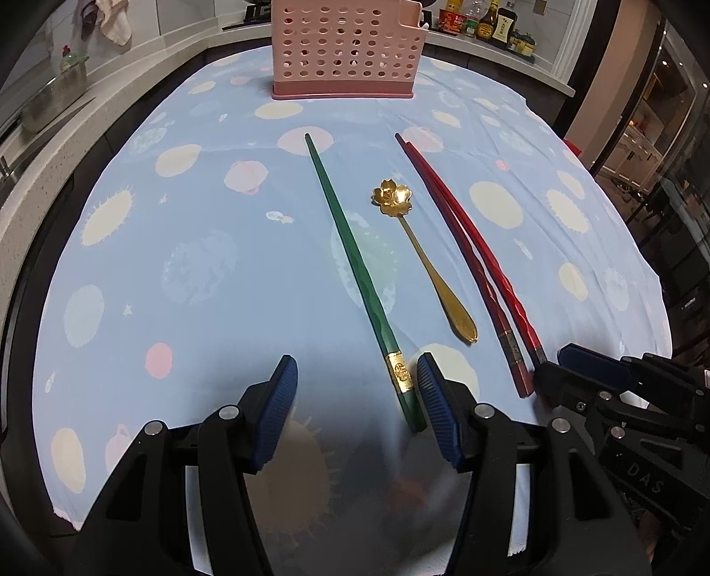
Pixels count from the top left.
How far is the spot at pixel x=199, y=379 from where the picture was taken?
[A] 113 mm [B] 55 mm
[A]
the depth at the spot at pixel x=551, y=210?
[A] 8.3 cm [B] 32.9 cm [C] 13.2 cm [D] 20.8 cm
[D]
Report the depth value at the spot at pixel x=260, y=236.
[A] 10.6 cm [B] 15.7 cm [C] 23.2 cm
[B]
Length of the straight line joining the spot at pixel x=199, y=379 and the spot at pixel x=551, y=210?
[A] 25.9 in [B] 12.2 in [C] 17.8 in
[B]
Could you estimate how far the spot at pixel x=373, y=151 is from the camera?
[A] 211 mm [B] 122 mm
[A]
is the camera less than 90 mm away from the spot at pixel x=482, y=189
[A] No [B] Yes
[A]
